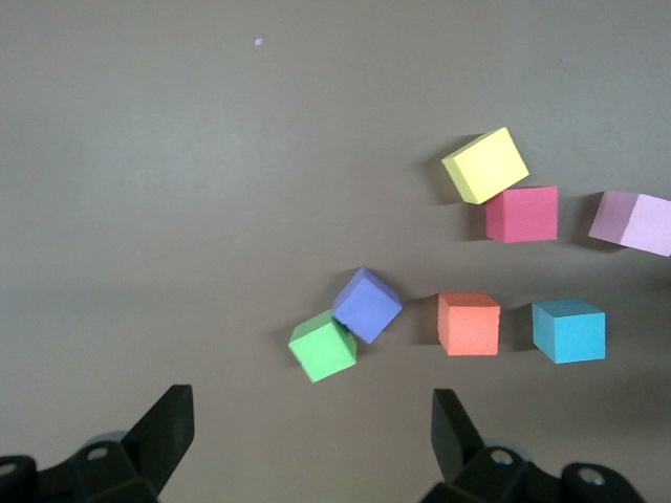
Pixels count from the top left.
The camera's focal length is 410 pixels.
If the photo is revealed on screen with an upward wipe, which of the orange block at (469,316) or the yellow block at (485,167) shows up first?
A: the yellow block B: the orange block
B
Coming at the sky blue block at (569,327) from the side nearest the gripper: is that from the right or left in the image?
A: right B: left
B
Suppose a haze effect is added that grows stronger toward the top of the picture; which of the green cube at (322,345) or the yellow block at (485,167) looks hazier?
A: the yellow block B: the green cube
A
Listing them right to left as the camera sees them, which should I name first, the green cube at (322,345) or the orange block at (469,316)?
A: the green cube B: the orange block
B
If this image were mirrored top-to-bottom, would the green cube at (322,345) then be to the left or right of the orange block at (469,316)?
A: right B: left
B
